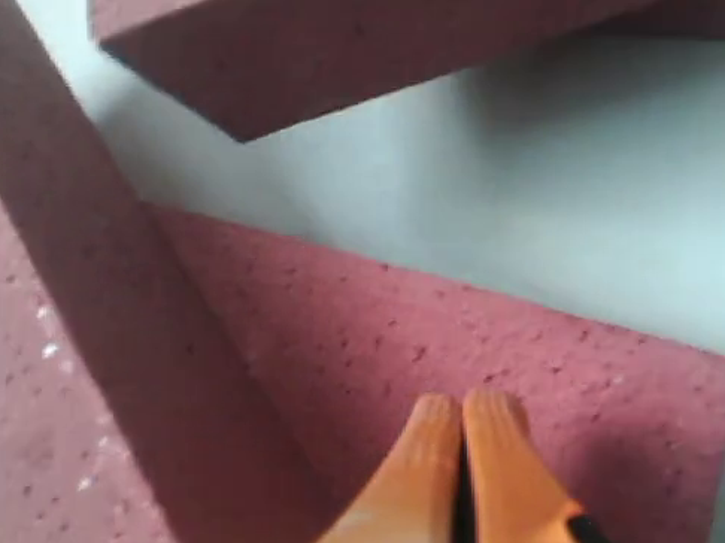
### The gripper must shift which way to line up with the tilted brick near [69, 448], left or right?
For alignment with the tilted brick near [69, 448], the direction of travel is left.

